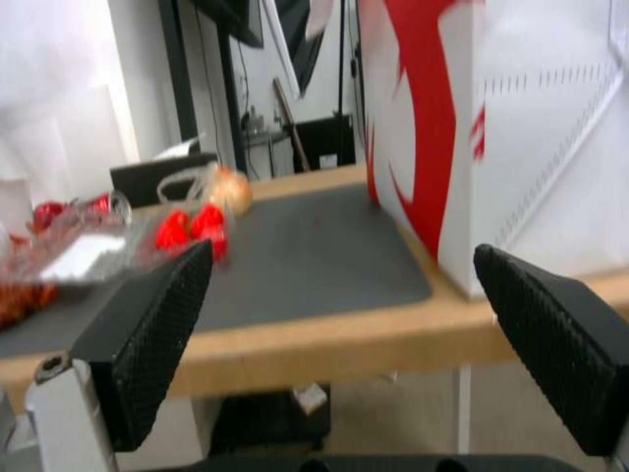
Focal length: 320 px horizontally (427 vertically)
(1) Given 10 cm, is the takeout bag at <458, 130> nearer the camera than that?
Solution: no
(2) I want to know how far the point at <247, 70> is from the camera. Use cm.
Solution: about 259.3 cm
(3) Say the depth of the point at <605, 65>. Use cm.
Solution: about 16.6 cm
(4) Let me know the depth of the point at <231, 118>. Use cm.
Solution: about 143.6 cm
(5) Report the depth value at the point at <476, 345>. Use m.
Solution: about 0.172 m
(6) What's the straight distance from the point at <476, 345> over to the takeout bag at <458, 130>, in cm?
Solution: about 8.9 cm
